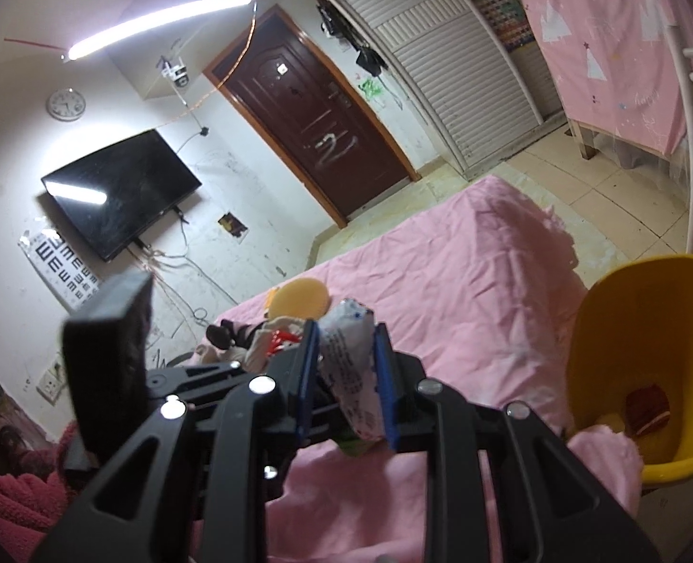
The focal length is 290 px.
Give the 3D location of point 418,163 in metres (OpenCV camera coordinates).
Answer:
(0.643, -1.041, 2.415)

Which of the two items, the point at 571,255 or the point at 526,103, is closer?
the point at 571,255

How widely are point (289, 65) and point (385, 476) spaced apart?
2.699m

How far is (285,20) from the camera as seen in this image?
1.656 m

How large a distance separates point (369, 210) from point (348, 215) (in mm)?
217

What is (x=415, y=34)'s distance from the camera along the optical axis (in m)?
1.289

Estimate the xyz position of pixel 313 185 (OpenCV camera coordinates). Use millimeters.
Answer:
(-299, -873, 2576)

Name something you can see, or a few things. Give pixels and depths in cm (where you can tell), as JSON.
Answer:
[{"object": "yellow bin", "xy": [644, 343]}, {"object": "white printed wrapper", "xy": [351, 371], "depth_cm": 11.3}]

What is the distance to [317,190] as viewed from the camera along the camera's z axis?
259.7 cm

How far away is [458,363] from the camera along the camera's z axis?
0.169m

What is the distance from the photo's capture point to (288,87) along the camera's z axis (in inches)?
81.84

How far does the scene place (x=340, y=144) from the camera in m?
2.377

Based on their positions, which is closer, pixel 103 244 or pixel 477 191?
pixel 477 191

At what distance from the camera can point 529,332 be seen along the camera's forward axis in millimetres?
152

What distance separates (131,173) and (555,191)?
89.91 inches

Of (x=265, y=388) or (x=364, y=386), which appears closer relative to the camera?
(x=265, y=388)

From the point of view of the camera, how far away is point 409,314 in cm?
23.8

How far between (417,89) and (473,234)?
1.757 m
